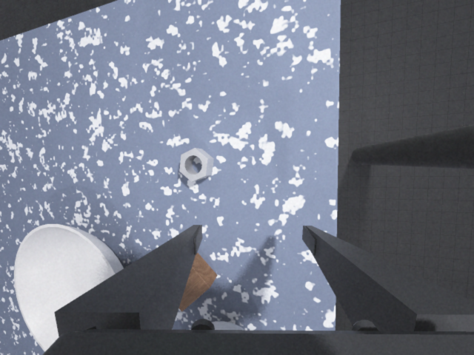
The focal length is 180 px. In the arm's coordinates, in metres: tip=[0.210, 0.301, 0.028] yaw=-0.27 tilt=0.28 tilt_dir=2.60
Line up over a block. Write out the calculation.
Block: pixel (197, 282)
Going straight down, the gripper lands at: (261, 213)
Offset right in the image ≈ -0.053 m
Offset up in the image ≈ -0.062 m
Image right, in the arm's axes = (cos(yaw), sin(yaw)) = (cos(-0.27), sin(-0.27)) = (0.964, -0.267)
Image up, in the arm's axes = (-sin(yaw), cos(yaw)) = (0.267, 0.964)
Move = offset right · image right + offset up · image up = -0.053 · (0.964, -0.267) + (-0.062) · (0.267, 0.964) = (-0.068, -0.046) m
Target = tip + move = (0.210, 0.301) + (-0.068, -0.046) = (0.142, 0.255) m
Distance to move = √((-0.068)² + (-0.046)²) = 0.082 m
Lined up before moving (within 0.02 m)? 0.082 ≥ 0.02, so no
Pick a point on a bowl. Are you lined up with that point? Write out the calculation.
Bowl: pixel (58, 274)
Going straight down, the gripper lands at: (261, 213)
Offset right in the image ≈ -0.248 m
Offset up in the image ≈ -0.097 m
Image right, in the arm's axes = (cos(yaw), sin(yaw)) = (cos(-0.27), sin(-0.27)) = (0.964, -0.267)
Image up, in the arm's axes = (-sin(yaw), cos(yaw)) = (0.267, 0.964)
Move = offset right · image right + offset up · image up = -0.248 · (0.964, -0.267) + (-0.097) · (0.267, 0.964) = (-0.265, -0.027) m
Target = tip + move = (0.210, 0.301) + (-0.265, -0.027) = (-0.055, 0.274) m
Distance to move = √((-0.265)² + (-0.027)²) = 0.266 m
Lined up (within 0.02 m)? 0.266 ≥ 0.02, so no
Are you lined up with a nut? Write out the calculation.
Nut: pixel (189, 167)
Going straight down, the gripper lands at: (261, 213)
Offset right in the image ≈ -0.067 m
Offset up in the image ≈ 0.039 m
Image right, in the arm's axes = (cos(yaw), sin(yaw)) = (cos(-0.27), sin(-0.27)) = (0.964, -0.267)
Image up, in the arm's axes = (-sin(yaw), cos(yaw)) = (0.267, 0.964)
Move = offset right · image right + offset up · image up = -0.067 · (0.964, -0.267) + 0.039 · (0.267, 0.964) = (-0.054, 0.055) m
Target = tip + move = (0.210, 0.301) + (-0.054, 0.055) = (0.156, 0.356) m
Distance to move = √((-0.054)² + 0.055²) = 0.077 m
Lined up (within 0.02 m)? 0.077 ≥ 0.02, so no
